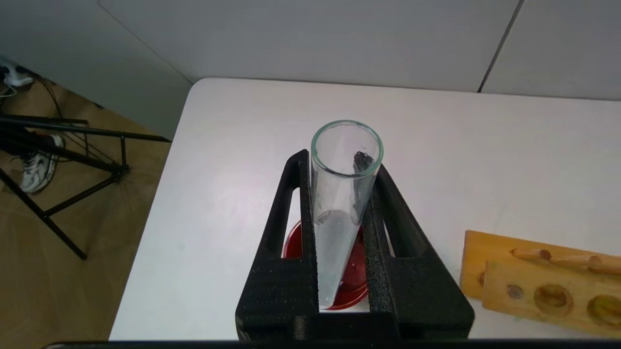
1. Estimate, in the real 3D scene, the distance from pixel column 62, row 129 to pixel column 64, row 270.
I get 29.7 inches.
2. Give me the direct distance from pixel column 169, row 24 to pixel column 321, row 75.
Roughly 7.3 inches.
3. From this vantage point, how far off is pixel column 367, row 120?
About 15.1 inches from the camera.
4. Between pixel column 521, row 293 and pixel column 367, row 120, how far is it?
They're about 9.2 inches apart.
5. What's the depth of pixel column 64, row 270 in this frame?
Pixel column 64, row 270 sits about 56.6 inches away.
